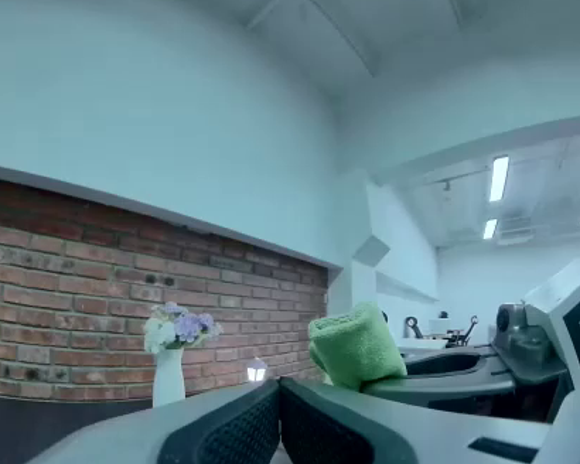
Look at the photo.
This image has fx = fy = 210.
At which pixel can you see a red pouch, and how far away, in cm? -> I can't see the red pouch here.
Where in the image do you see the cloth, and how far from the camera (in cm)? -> column 357, row 344, 12 centimetres
